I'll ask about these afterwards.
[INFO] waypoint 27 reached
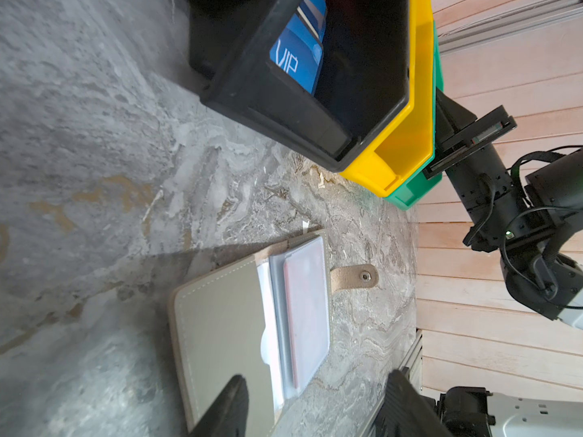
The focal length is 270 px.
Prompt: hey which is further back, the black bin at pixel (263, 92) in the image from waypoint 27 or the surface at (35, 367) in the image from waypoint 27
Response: black bin at pixel (263, 92) in the image from waypoint 27

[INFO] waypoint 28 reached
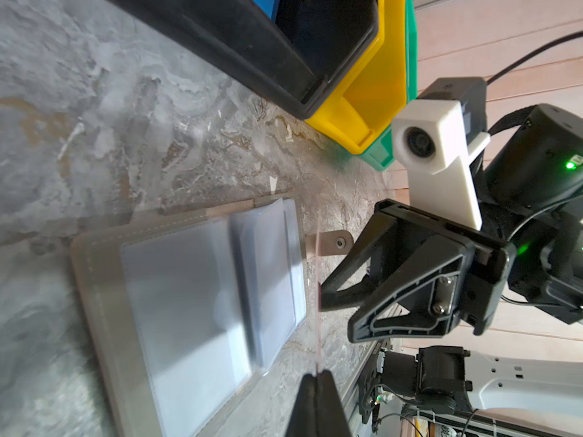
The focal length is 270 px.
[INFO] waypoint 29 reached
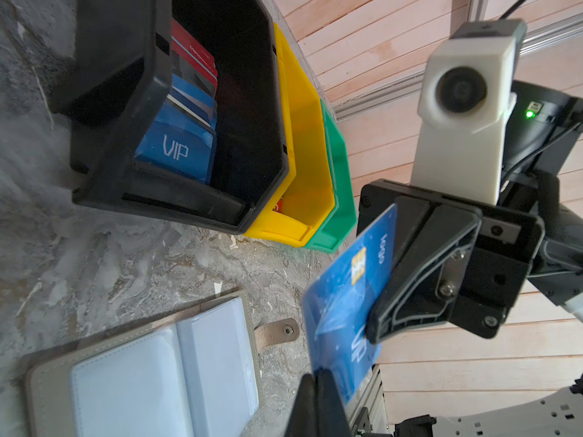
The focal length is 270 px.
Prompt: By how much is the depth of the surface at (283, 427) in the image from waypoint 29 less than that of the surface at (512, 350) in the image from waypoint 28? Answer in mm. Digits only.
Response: 334

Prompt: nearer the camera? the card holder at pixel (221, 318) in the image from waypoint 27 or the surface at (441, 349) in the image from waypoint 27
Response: card holder at pixel (221, 318) in the image from waypoint 27

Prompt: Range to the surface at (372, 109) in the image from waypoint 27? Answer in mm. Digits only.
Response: 186

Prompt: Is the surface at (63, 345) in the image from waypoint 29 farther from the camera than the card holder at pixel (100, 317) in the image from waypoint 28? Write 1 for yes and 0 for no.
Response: 1

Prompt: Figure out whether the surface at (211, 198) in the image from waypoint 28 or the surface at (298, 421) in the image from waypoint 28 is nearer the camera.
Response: surface at (298, 421) in the image from waypoint 28

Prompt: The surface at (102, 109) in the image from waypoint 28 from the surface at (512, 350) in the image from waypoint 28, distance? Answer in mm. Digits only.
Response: 869

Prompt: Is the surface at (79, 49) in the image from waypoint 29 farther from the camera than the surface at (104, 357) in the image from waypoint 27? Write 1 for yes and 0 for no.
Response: 1

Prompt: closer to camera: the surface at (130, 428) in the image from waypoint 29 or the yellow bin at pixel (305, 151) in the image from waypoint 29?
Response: surface at (130, 428) in the image from waypoint 29

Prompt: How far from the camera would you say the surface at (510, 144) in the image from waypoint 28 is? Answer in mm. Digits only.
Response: 198

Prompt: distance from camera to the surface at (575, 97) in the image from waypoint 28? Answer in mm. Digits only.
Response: 553

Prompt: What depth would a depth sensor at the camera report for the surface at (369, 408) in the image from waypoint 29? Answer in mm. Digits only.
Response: 562

